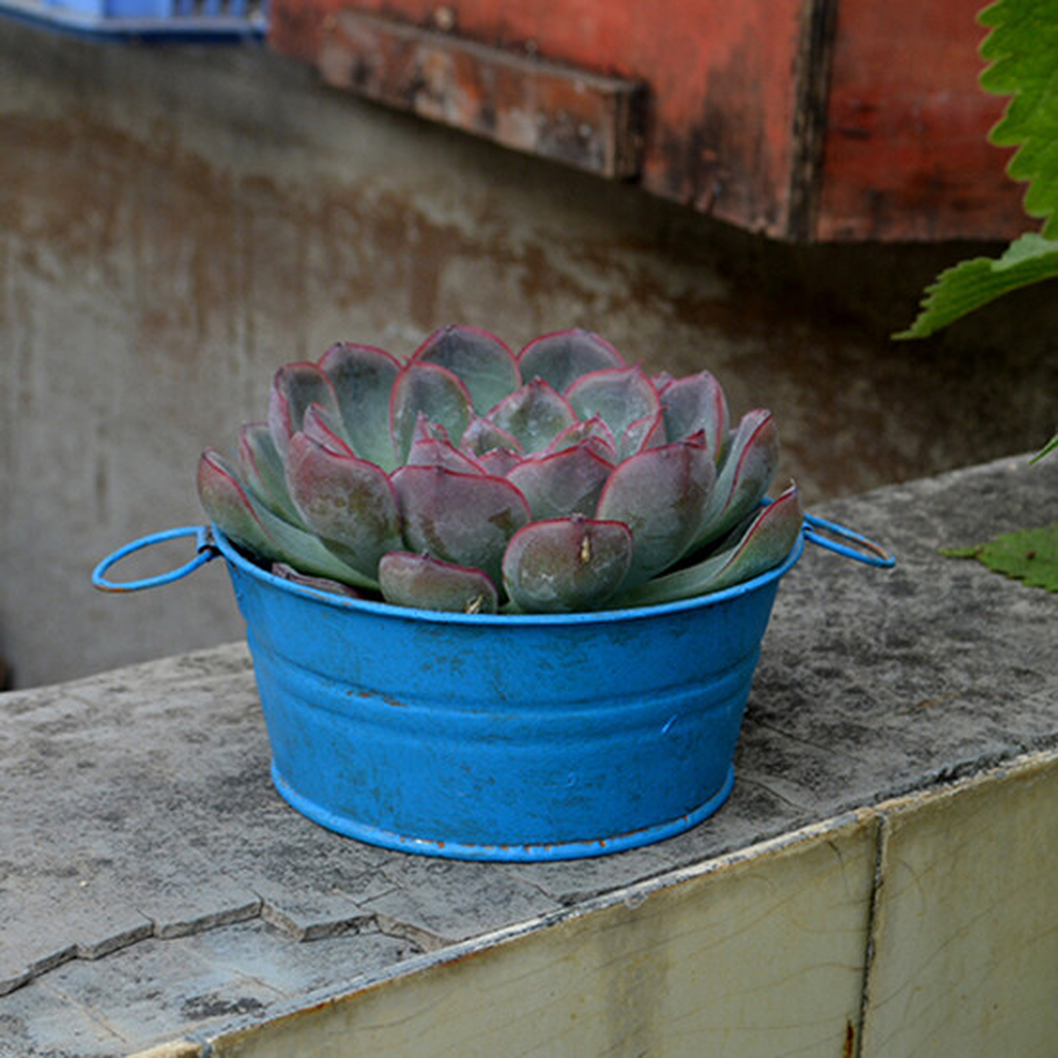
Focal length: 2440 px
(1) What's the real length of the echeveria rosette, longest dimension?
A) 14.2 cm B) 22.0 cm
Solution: A
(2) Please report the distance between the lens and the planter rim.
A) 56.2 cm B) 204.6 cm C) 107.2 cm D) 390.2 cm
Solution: A
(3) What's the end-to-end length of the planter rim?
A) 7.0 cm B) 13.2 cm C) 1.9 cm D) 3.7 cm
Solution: B
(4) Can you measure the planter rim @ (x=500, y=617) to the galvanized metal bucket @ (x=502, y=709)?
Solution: 2.6 cm.
